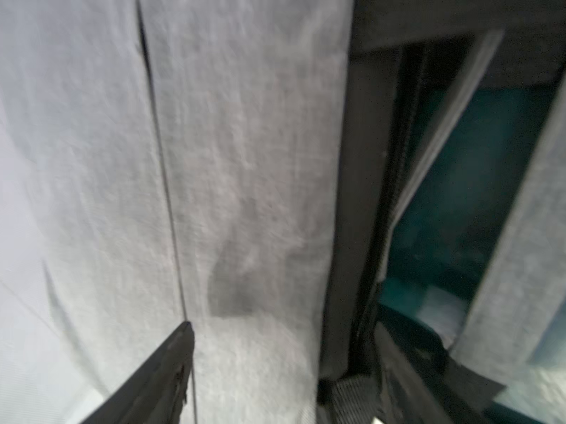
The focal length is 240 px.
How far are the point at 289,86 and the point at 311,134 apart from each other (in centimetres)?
1.4

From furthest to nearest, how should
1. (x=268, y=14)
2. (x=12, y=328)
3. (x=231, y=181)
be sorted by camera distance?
(x=12, y=328) > (x=231, y=181) > (x=268, y=14)

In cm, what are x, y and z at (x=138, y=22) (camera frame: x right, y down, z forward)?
(-4.6, -5.7, 7.5)

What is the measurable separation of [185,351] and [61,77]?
124mm

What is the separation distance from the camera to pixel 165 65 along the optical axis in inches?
2.96

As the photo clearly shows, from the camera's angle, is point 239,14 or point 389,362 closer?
point 239,14

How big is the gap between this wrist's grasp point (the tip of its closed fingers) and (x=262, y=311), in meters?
0.014

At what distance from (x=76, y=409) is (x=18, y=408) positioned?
0.203ft

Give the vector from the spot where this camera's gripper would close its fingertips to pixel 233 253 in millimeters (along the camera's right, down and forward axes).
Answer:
(-21, -32, 4)

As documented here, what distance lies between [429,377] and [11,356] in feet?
1.522

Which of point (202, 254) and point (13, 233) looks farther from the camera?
point (13, 233)

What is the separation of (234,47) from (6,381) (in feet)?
1.530

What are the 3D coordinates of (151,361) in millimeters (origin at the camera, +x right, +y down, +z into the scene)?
(-41, 43, 75)

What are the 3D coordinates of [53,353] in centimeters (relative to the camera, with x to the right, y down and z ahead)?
(-31.1, 18.0, 32.6)

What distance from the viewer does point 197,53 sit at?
70 mm

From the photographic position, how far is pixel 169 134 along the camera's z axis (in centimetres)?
8.5

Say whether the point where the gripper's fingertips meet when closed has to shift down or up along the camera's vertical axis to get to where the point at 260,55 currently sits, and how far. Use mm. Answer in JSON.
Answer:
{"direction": "up", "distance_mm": 89}

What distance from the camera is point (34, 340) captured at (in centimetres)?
31.4

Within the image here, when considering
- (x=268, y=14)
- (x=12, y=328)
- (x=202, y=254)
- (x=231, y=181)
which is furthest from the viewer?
(x=12, y=328)

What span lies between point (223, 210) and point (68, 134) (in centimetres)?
9.2

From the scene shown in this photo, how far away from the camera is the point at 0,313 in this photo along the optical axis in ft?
0.972

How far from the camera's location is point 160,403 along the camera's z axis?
0.075 meters

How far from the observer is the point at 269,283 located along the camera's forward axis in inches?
3.83

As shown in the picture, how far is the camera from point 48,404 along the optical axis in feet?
1.050

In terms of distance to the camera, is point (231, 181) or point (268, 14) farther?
point (231, 181)

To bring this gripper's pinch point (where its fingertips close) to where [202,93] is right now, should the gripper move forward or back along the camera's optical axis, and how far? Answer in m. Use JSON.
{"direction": "back", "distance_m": 0.023}

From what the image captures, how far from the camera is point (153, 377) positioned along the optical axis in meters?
0.070
